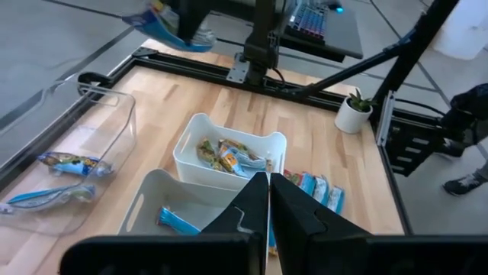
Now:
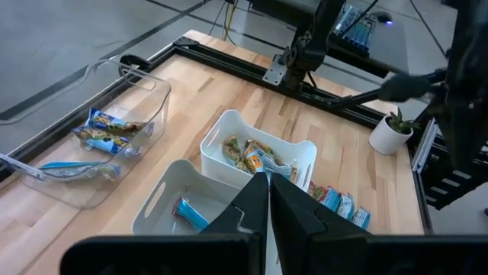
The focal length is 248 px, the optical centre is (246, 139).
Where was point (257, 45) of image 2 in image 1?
[217, 45]
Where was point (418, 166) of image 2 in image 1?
[382, 140]
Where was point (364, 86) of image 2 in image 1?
[324, 72]
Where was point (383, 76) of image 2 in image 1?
[341, 61]
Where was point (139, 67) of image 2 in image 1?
[99, 84]
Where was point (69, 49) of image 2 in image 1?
[19, 73]
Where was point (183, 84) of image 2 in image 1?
[148, 95]
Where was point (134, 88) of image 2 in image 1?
[97, 106]
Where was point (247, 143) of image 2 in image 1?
[220, 143]
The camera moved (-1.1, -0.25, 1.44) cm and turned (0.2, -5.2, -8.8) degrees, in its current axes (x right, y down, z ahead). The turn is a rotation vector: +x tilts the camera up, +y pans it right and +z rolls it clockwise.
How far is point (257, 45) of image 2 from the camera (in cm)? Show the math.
In image 1: (217, 45)
Lens distortion: small
Corrected for the turn = (217, 45) rotated by (-0.2, 5.2, 8.8) degrees = (254, 45)
Parallax in x = 254 - 257 = -3 px, too small to triangulate
Estimated depth ~ 275.6 cm
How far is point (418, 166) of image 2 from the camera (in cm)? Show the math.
In image 1: (382, 140)
Lens distortion: small
Corrected for the turn = (382, 140) rotated by (-0.2, 5.2, 8.8) degrees = (411, 165)
Parallax in x = 411 - 418 = -7 px, too small to triangulate
Estimated depth ~ 60.8 cm
